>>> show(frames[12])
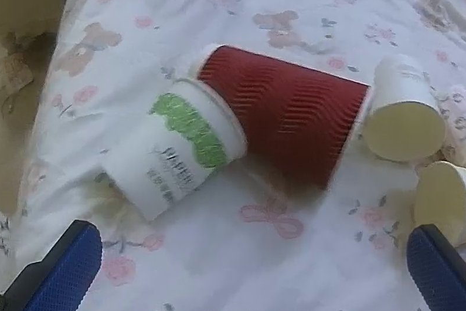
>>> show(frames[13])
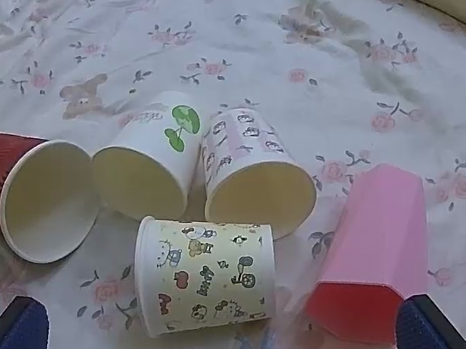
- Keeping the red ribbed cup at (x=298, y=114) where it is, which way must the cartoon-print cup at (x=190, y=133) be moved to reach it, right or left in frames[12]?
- Right
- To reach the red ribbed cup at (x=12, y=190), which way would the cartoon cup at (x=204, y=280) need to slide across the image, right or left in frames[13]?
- Left
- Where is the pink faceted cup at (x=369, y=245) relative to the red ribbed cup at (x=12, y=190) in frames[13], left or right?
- Right
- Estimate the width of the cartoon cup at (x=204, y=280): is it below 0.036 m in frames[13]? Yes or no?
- No
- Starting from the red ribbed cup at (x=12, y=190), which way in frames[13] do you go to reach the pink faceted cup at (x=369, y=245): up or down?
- Down
